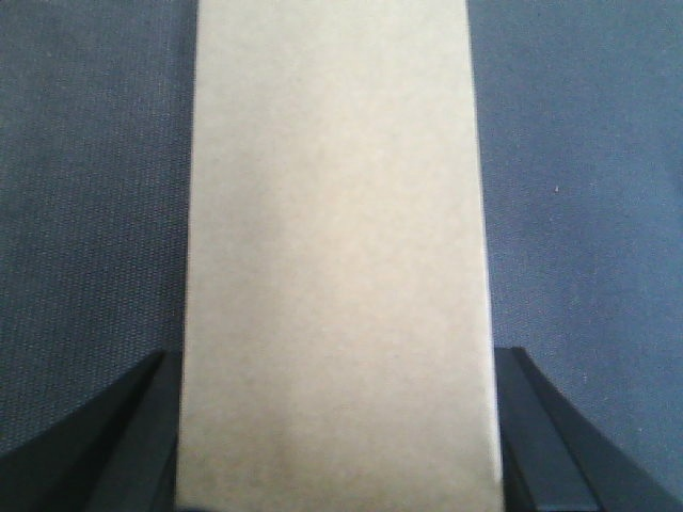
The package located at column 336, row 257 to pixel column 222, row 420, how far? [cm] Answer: 3.2
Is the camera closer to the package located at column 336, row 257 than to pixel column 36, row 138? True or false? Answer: true
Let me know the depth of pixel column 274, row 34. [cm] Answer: 9.6
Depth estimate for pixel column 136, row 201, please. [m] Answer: 0.268
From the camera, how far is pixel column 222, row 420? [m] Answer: 0.080
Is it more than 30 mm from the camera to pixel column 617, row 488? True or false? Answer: true
